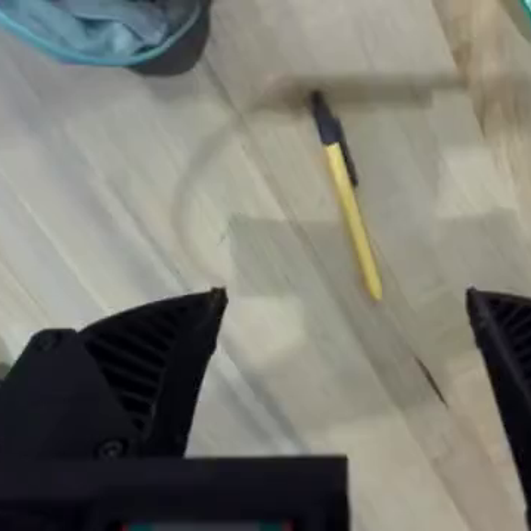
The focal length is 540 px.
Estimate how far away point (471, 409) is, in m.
0.42
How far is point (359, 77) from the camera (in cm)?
32.8
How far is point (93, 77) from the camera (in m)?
0.32
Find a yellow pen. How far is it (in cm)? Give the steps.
Position in the image: (329, 126)
Opposite edges: (319, 92), (379, 300)
Apparent size = √((379 - 319)² + (300 - 92)²) = 216 px
Physical size ≈ 14.4 cm
Distance = focal length × physical size / apparent size = 540 × 14.4 / 216 = 36.0 cm
